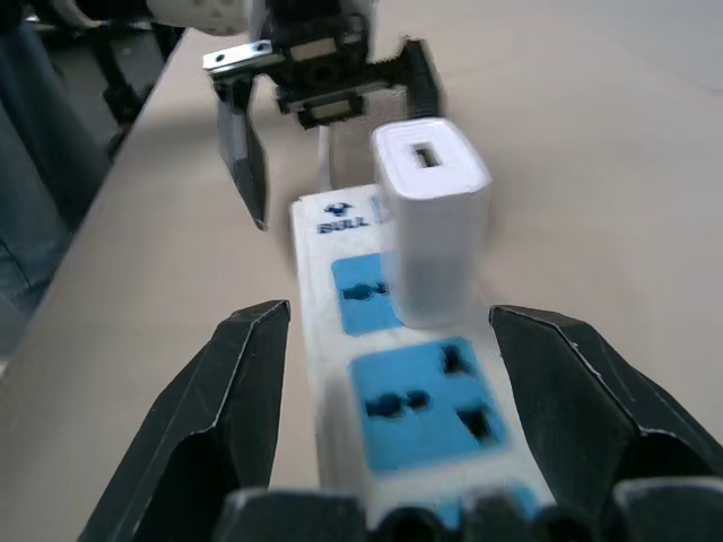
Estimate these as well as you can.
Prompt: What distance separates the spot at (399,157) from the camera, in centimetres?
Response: 11.4 cm

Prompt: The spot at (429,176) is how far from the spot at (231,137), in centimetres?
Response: 11.6 cm

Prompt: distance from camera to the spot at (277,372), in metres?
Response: 0.091 m

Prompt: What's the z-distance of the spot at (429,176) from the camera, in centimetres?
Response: 10.5 cm

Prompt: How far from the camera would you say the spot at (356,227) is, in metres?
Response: 0.161 m

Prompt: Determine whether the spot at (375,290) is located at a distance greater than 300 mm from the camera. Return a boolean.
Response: false

